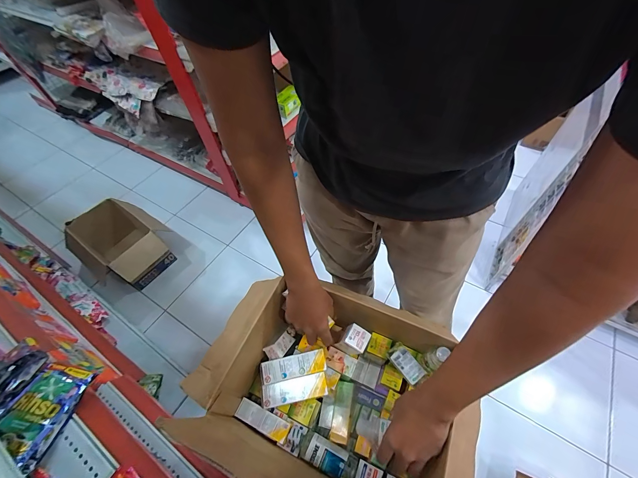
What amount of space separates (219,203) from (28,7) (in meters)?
1.211

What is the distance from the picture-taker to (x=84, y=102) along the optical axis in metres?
2.000

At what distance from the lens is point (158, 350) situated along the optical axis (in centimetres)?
105.8

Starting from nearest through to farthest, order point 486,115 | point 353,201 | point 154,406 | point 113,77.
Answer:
point 486,115 < point 353,201 < point 154,406 < point 113,77

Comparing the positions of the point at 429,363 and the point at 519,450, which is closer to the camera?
the point at 429,363

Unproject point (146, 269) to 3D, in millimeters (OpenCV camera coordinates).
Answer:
(-752, 132, 1219)

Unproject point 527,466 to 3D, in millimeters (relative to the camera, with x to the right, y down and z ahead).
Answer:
(770, 844, 1032)

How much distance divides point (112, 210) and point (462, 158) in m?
1.649

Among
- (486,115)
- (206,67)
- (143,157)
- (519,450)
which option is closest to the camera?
(486,115)

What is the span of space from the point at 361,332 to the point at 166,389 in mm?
813

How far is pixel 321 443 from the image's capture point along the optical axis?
0.468 meters

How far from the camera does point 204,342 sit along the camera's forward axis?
1.137 metres

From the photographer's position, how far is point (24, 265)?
120.4cm

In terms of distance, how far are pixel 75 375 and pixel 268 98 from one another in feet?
1.699

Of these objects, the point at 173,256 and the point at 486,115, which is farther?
the point at 173,256

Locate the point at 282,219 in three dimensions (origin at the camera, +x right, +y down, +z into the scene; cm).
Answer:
(-5.0, -2.6, 38.3)

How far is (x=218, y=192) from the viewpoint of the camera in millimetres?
1712

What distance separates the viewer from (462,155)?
0.273 meters

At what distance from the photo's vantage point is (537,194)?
104.7 cm

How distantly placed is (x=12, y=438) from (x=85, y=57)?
79.08 inches

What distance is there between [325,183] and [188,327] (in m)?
1.040

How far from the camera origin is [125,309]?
1.196 metres
